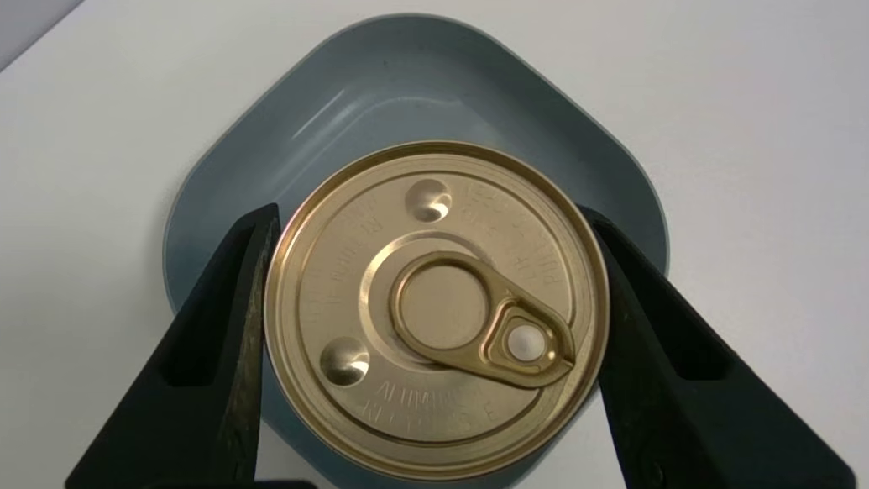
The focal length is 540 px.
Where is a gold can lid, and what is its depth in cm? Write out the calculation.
Pixel: (438, 284)
Opposite edges: (264, 311), (608, 311)
Size in pixels = 608 - 264 = 344 px
Actual size ≈ 6.2 cm
Distance = focal length × actual size / size in pixels = 540 × 6.2 / 344 = 9.7 cm
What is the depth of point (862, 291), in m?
0.193
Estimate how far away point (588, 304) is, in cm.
9.8
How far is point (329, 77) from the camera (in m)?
0.188
